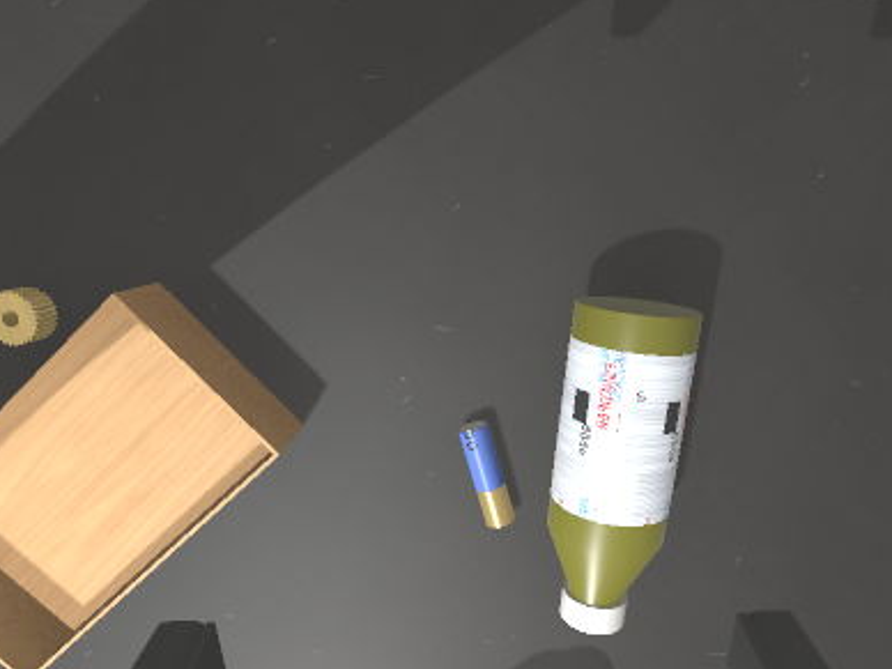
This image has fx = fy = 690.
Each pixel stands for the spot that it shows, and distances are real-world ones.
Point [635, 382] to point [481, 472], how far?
89 mm
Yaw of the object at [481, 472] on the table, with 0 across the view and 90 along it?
74 degrees
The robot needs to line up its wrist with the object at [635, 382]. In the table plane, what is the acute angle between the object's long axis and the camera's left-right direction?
85 degrees
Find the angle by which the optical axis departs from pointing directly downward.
11 degrees
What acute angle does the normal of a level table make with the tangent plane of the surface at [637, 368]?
85 degrees
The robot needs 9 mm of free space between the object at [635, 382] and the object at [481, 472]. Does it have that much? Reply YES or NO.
YES
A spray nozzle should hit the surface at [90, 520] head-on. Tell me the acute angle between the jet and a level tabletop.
90 degrees
